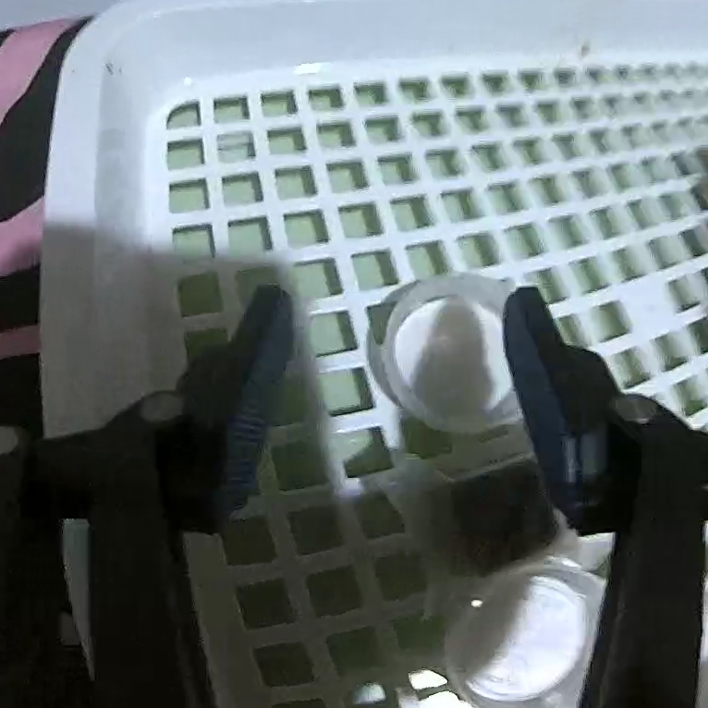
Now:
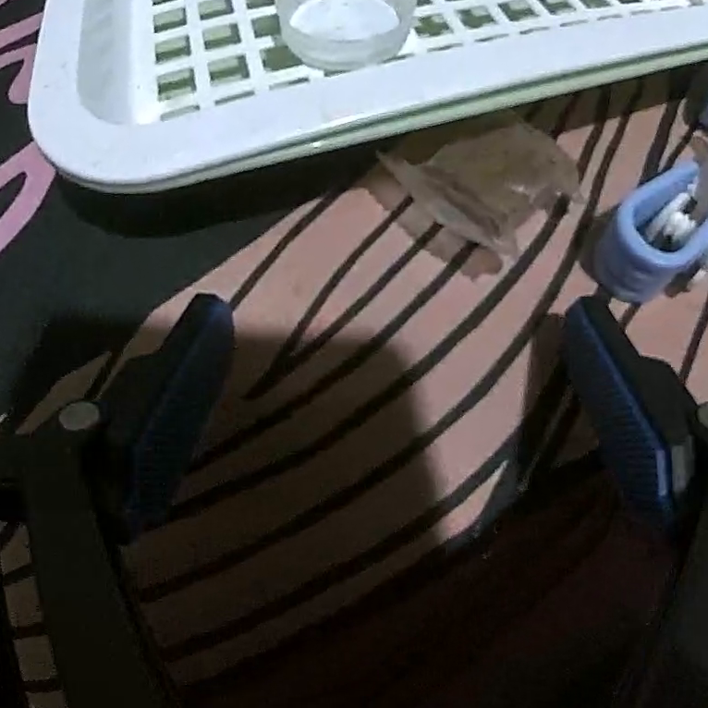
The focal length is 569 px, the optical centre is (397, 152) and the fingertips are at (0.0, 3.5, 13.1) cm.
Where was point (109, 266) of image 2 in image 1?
out of view
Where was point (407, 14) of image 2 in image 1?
[598, 596]
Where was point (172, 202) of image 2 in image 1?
out of view
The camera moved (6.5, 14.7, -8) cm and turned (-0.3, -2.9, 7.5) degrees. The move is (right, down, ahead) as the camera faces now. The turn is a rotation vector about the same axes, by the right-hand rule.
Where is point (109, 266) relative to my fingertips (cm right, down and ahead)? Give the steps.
In image 1: out of view, so can't triangulate
Depth by eye ≈ 13.1 cm
Right of the camera ≈ -7.4 cm
Down from the camera ≈ 2.9 cm
Offset = (right, down, depth) - fingertips = (-7.4, 2.9, 13.1) - (0.0, 3.5, 13.1) = (-7.4, -0.6, 0.0) cm
Between the fingers? no
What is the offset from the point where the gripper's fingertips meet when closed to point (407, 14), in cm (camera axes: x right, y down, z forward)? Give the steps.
In image 1: (598, 596)
Lens distortion: too large to triangulate
Depth by eye ≈ 17.3 cm
Right of the camera = (x - centre x) · depth / focal length = (407 - 397) · 17.3 / 569 = 0.3 cm
Down from the camera = (y - centre y) · depth / focal length = (14 - 152) · 17.3 / 569 = -4.2 cm
Offset = (right, down, depth) - fingertips = (0.3, -4.2, 17.3) - (0.0, 3.5, 13.1) = (0.3, -7.7, 4.2) cm
Between the fingers? no
